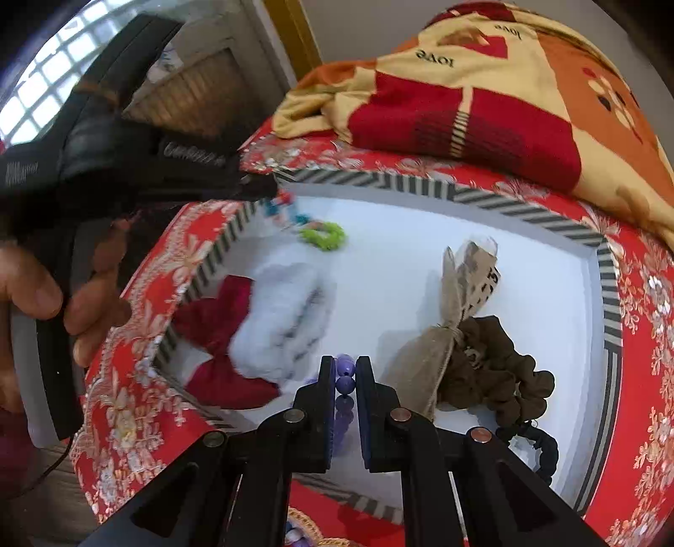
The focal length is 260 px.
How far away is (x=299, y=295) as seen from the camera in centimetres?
15.6

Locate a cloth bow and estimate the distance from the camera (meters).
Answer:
(455,303), 0.139 meters

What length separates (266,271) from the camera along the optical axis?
177 millimetres

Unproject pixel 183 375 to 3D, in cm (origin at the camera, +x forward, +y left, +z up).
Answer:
(19.7, 14.0, -6.9)

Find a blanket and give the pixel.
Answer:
[485,93]

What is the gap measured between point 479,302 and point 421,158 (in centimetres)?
19.1

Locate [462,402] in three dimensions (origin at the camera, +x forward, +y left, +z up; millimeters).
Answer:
(126, -69, -58)

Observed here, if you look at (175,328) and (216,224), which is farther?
(216,224)

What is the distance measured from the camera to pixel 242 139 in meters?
0.49

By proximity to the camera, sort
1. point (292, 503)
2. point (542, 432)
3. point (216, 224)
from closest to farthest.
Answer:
1. point (542, 432)
2. point (292, 503)
3. point (216, 224)

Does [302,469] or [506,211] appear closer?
[302,469]

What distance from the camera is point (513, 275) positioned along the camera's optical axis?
167mm

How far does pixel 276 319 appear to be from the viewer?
0.477 ft

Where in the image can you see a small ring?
[324, 236]

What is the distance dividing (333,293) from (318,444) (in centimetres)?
14.0

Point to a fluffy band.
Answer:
[278, 320]

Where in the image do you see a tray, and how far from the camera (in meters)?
[527,211], 0.158 meters

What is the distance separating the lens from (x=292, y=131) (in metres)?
0.34

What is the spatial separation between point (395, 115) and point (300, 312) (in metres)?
0.25

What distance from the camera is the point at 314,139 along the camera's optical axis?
324 mm

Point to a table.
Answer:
(645,379)

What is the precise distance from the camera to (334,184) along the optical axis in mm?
231

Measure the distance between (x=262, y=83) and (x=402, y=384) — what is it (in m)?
0.68
